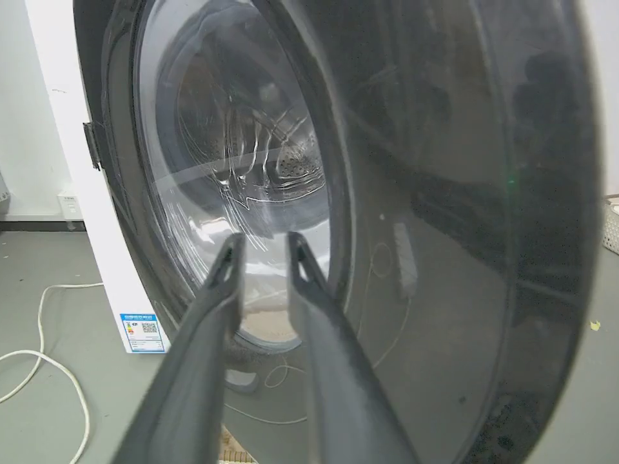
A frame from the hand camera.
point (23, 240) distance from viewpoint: 39.5 inches
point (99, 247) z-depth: 19.1 inches
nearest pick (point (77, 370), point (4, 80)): point (77, 370)
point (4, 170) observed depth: 36.5 inches
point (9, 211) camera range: 39.5 inches
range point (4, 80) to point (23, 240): 21.4 inches
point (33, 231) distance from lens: 41.5 inches
